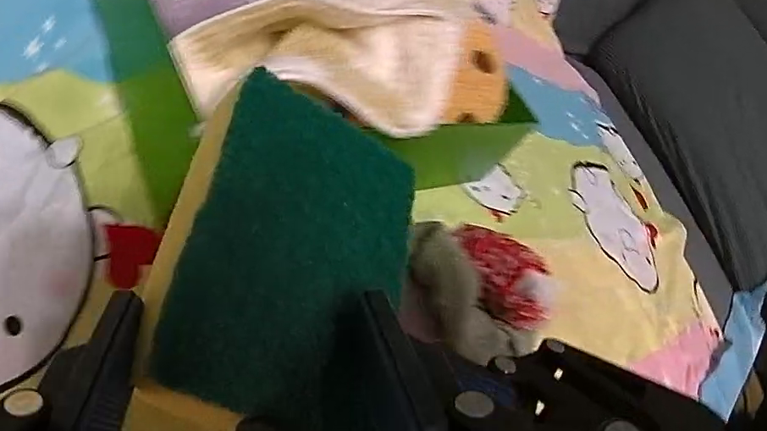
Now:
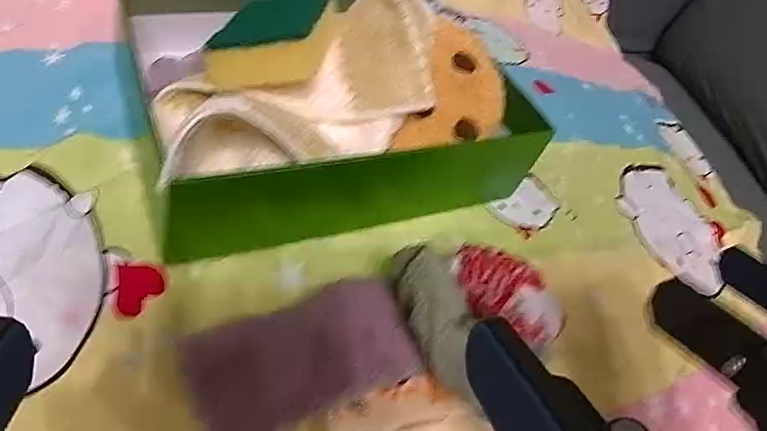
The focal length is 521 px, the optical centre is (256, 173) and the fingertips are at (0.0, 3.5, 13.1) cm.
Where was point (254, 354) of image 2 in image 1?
[279, 329]
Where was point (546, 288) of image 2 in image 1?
[551, 274]
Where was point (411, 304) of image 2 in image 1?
[430, 281]
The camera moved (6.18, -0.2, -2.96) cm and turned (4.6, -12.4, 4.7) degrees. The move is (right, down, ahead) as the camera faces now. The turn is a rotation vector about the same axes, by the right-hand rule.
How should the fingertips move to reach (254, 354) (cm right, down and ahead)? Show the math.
Match in image 1: (279, 329)
Lens distortion: small
With the camera's turn undone = (279, 329) rotated by (-4.6, 12.4, -4.7) degrees = (413, 375)
Shift in x = 413 − 254 = 159 px
Pixels from centre = 413 − 256 = 157 px
Depth = (focal length × move right − pixels from centre × move ahead) ÷ shift = (521 × 6.18 − 157 × (-2.96)) ÷ 159 = (3219.78 − (-464.72)) ÷ 159 = 3684.5 ÷ 159 = 23.2 cm
Right of the camera ≈ -0.1 cm
Down from the camera ≈ 8.4 cm
Offset = (right, down, depth) − fingertips = (-0.1, 8.4, 23.2) − (0.0, 3.5, 13.1) = (-0.1, 4.9, 10.1) cm
Between the fingers? no
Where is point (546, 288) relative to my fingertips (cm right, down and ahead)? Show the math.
Match in image 1: (551, 274)
Lens distortion: large, but it has little effect on this depth
With the camera's turn undone = (551, 274) rotated by (-4.6, 12.4, -4.7) degrees = (743, 305)
Shift in x = 743 − 546 = 197 px
Pixels from centre = 743 − 256 = 487 px
Depth = (focal length × move right − pixels from centre × move ahead) ÷ shift = (521 × 6.18 − 487 × (-2.96)) ÷ 197 = (3219.78 − (-1441.52)) ÷ 197 = 4661.3 ÷ 197 = 23.7 cm
Right of the camera ≈ 15.2 cm
Down from the camera ≈ 6.0 cm
Offset = (right, down, depth) − fingertips = (15.2, 6.0, 23.7) − (0.0, 3.5, 13.1) = (15.2, 2.5, 10.6) cm
Between the fingers? no
